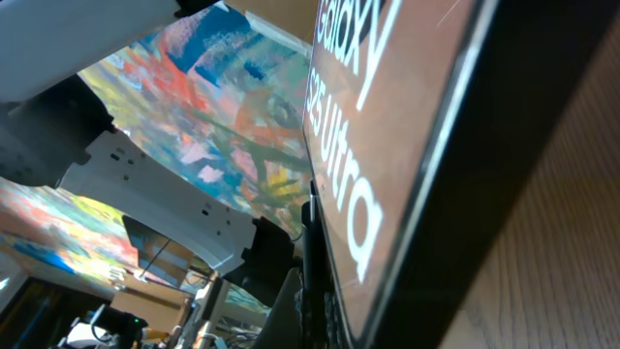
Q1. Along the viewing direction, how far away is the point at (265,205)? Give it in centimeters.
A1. 146.0 centimeters

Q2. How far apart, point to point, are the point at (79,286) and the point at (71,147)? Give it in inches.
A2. 199.6 inches

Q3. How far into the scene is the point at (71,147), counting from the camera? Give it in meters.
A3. 0.285 meters

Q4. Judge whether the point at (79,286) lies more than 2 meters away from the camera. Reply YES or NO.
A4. YES

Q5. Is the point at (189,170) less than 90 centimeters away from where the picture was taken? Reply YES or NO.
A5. NO

